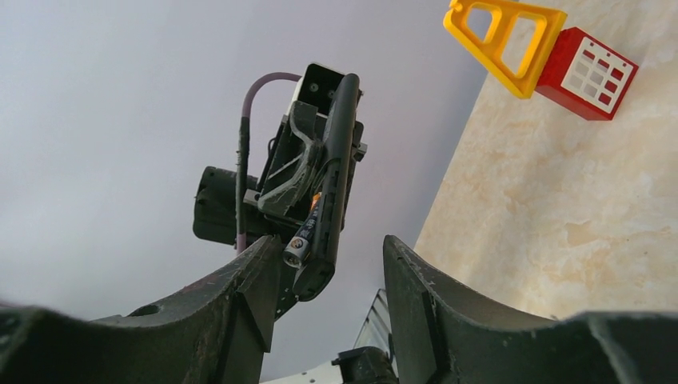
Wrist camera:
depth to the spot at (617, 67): 372 mm
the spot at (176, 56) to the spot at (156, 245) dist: 351 mm
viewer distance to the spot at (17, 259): 612 mm
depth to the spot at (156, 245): 657 mm
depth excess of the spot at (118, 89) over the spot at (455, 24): 254 mm
